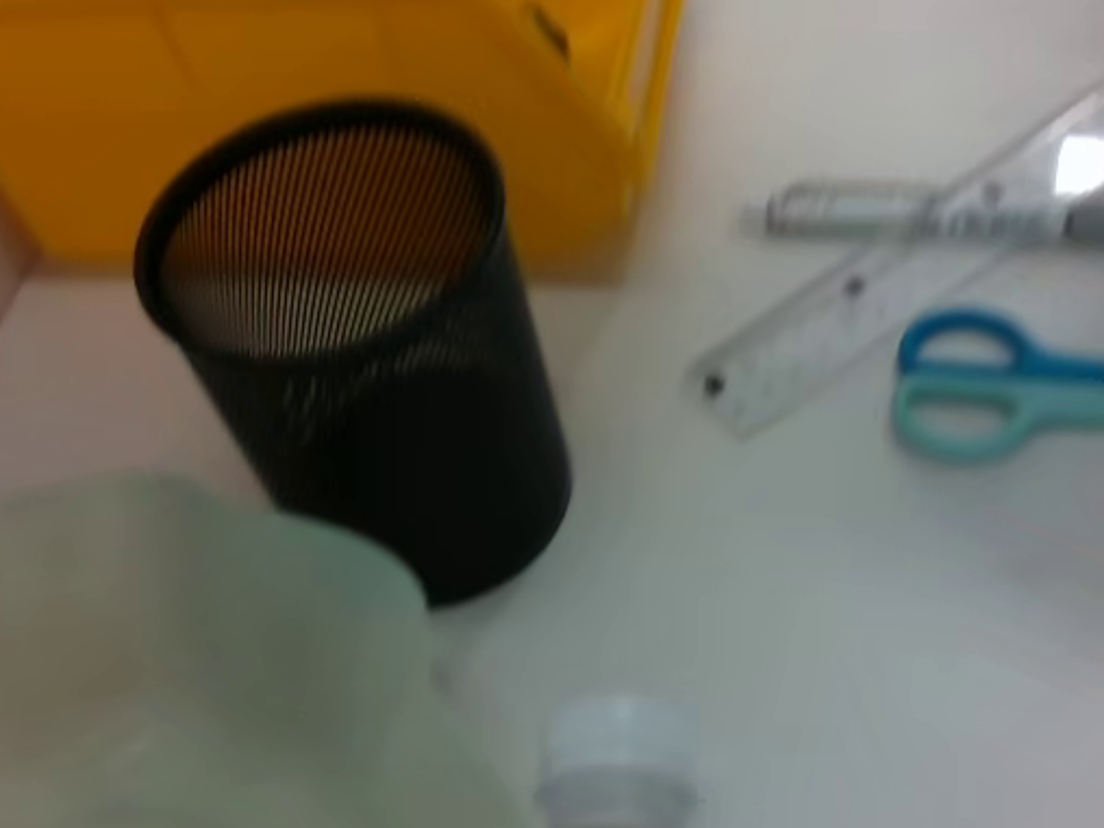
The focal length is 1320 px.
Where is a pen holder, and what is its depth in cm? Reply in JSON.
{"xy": [366, 350], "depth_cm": 26.4}
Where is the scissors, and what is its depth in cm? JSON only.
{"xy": [1059, 385], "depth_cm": 34.5}
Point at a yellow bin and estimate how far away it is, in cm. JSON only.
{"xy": [300, 70], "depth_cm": 35.8}
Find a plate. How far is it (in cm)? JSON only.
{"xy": [148, 720], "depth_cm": 33.1}
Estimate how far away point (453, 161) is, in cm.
30.5
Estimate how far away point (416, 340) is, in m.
0.268
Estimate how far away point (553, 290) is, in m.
0.409
